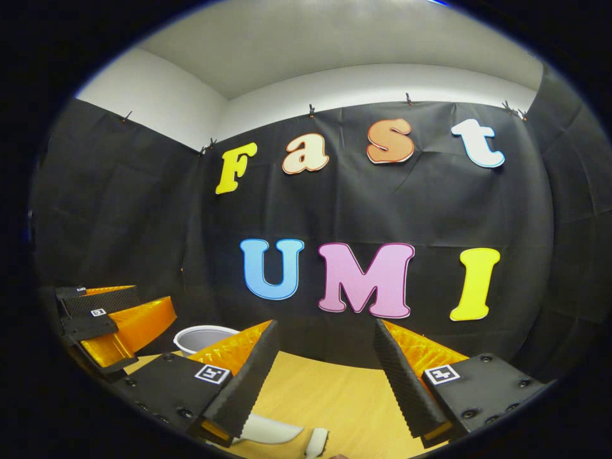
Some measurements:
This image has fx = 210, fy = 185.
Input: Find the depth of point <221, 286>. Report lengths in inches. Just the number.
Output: 35.6
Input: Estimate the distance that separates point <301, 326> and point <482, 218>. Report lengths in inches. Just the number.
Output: 32.1
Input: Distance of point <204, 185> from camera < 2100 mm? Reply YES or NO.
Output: YES
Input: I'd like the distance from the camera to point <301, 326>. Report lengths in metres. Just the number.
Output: 0.735
